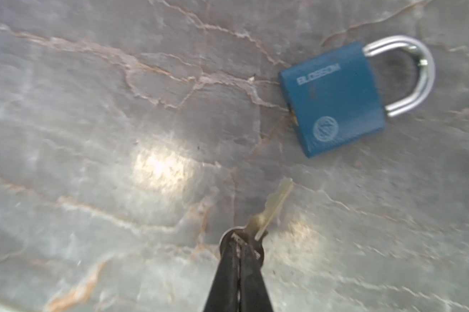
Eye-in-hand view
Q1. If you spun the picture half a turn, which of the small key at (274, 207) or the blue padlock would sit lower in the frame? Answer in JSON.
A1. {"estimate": "the blue padlock"}

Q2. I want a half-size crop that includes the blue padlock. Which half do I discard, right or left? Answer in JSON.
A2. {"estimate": "left"}

